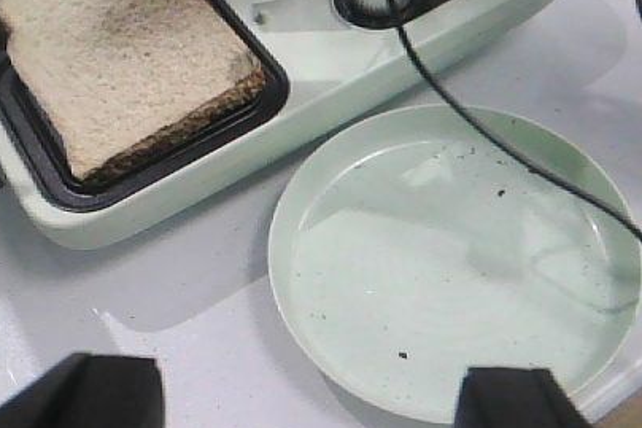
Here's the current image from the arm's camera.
1. Tell me which way the plate seen at (428, 261) should move sideways to be centred in the frame.
left
2. I need to know whether the plate seen at (428, 261) is too wide for fingers that open to 8 centimeters. Is it?
yep
